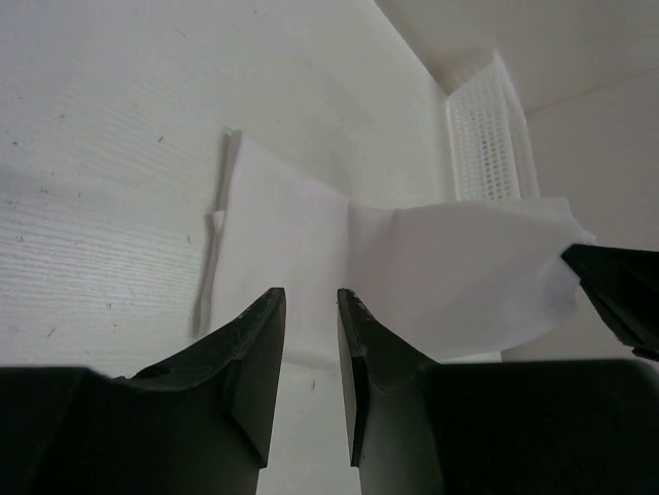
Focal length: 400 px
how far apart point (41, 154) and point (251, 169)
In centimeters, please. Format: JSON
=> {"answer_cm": 14.1}
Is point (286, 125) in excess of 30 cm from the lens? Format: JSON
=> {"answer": true}
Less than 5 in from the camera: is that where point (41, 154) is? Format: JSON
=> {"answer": false}
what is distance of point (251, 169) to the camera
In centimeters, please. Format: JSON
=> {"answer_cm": 30.7}
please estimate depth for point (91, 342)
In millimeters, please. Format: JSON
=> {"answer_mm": 198}
